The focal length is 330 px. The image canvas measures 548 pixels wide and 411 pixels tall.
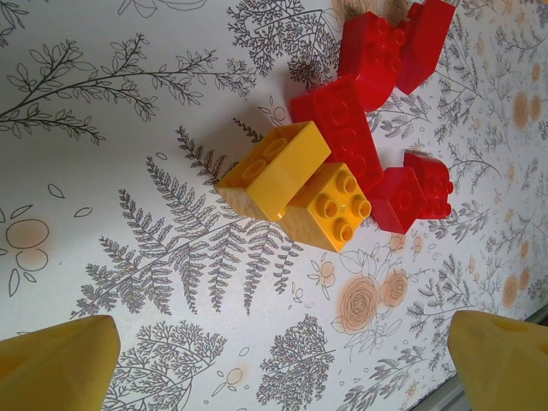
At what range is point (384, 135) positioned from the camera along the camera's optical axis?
23.1 centimetres

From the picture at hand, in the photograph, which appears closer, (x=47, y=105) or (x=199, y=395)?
(x=47, y=105)

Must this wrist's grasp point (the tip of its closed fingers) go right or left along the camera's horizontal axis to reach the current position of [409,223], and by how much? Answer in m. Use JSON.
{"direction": "right", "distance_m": 0.085}

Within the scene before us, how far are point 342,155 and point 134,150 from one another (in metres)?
0.104

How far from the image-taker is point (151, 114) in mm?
144

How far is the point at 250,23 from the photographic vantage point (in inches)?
6.53

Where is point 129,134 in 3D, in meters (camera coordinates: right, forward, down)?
(-0.062, 0.139, -0.030)

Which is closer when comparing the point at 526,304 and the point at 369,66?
the point at 369,66

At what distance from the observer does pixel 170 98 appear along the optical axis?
0.147 meters

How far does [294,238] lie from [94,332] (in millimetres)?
118

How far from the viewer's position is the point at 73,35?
4.91 inches

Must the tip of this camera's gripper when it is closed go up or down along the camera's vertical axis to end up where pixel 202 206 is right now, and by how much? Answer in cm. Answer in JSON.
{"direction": "up", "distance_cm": 3.4}

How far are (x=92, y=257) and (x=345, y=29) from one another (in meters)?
0.184

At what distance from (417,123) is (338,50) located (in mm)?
92

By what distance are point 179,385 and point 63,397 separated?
10.1 centimetres

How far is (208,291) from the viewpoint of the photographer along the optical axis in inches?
6.55

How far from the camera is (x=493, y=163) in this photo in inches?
12.99

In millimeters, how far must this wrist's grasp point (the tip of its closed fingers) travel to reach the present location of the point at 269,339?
106

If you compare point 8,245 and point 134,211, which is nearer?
point 8,245

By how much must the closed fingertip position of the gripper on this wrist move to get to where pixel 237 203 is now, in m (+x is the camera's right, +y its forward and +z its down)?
(-0.020, 0.064, -0.036)

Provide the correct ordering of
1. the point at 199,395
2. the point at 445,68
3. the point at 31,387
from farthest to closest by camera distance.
the point at 445,68 → the point at 199,395 → the point at 31,387

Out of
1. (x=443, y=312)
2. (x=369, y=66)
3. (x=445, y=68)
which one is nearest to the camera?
(x=369, y=66)

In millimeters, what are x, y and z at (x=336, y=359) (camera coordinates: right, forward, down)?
(41, 225, 104)

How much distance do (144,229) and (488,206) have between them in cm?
32.8

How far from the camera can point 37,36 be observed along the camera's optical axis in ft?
0.390

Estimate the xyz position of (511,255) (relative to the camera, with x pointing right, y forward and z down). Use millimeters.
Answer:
(267, 375, 56)

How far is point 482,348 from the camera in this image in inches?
3.14
